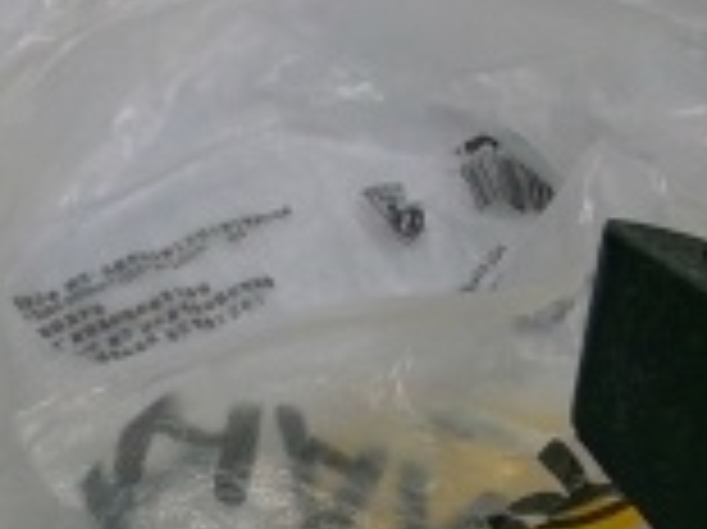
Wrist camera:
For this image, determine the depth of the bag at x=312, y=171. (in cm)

It's roughly 28.9 centimeters from the lens.

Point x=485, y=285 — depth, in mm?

279 millimeters from the camera.

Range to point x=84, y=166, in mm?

Close to 256 millimeters.

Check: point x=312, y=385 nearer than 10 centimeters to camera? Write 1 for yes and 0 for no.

0

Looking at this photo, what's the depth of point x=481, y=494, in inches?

Close to 7.5 inches.

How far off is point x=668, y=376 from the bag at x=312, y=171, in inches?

7.8 inches

